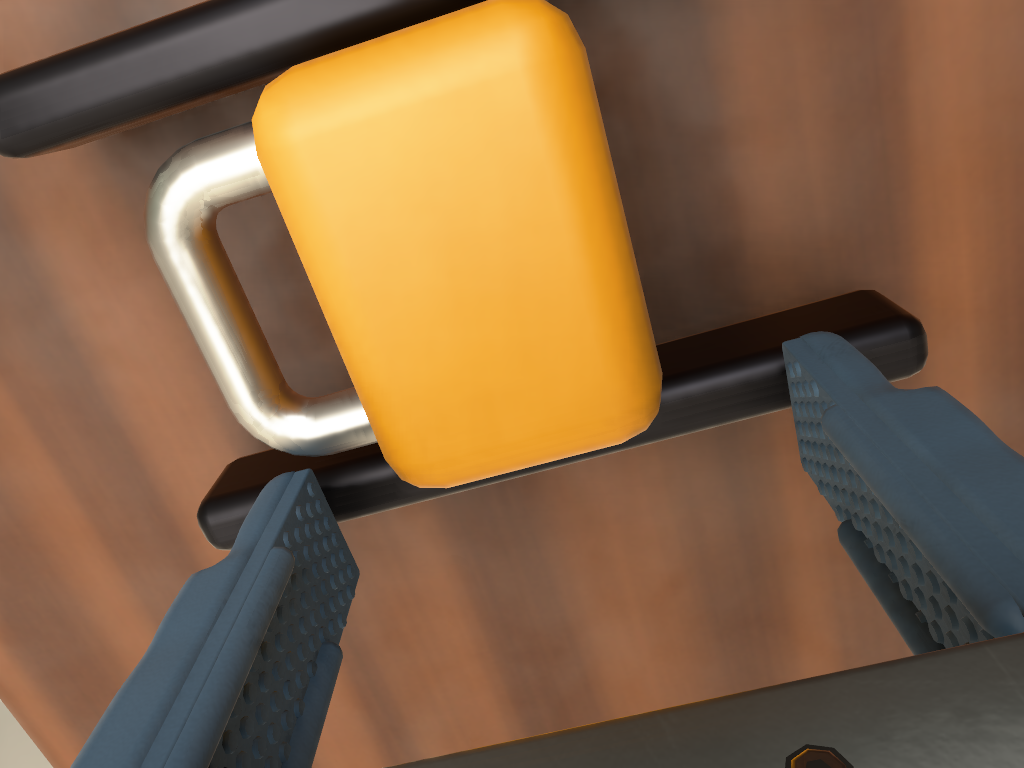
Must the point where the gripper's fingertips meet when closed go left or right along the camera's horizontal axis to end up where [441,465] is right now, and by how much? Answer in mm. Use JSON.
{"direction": "left", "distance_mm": 21}

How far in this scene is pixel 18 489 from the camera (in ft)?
0.663

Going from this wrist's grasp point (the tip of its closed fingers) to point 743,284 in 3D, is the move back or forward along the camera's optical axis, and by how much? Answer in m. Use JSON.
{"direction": "forward", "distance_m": 0.025}

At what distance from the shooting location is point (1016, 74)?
159 millimetres

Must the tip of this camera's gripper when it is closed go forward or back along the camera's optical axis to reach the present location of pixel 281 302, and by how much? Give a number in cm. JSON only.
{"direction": "forward", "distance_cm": 2.8}

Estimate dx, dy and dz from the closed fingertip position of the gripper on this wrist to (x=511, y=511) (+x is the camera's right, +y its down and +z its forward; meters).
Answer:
(-0.009, 0.018, 0.052)

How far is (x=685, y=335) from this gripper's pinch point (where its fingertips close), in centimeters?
5.3

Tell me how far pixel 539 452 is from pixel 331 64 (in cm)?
6.8

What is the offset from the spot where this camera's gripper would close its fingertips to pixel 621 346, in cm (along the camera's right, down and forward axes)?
(0.9, -2.2, -3.3)

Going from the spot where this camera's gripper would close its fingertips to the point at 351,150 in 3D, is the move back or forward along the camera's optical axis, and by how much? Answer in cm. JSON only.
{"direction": "back", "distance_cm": 4.6}

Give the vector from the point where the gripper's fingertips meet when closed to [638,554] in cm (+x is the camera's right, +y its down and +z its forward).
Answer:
(2.7, 3.1, 5.7)

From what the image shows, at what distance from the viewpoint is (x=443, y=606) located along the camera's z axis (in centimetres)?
21.7

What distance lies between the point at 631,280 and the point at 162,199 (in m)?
0.081

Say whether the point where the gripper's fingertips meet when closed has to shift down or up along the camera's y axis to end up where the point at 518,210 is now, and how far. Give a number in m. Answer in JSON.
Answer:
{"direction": "up", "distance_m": 0.042}

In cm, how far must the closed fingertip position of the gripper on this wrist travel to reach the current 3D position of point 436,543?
6.9

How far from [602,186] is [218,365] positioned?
0.079 m

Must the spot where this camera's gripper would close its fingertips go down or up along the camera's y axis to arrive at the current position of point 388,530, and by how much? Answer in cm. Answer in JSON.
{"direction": "down", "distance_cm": 2.4}

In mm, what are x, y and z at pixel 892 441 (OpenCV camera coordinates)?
(52, 8, 103)

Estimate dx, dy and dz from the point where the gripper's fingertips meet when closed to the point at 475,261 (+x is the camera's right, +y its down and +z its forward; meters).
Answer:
(-0.014, -0.035, -0.040)

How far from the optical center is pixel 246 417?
145 millimetres
